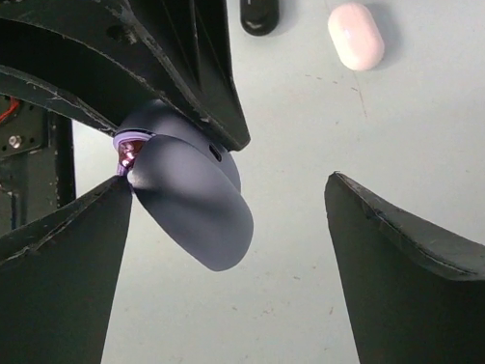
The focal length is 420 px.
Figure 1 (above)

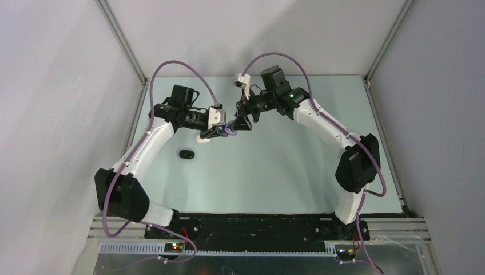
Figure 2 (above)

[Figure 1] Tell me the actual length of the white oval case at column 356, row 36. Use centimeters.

6.5

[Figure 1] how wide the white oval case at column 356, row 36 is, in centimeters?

4.0

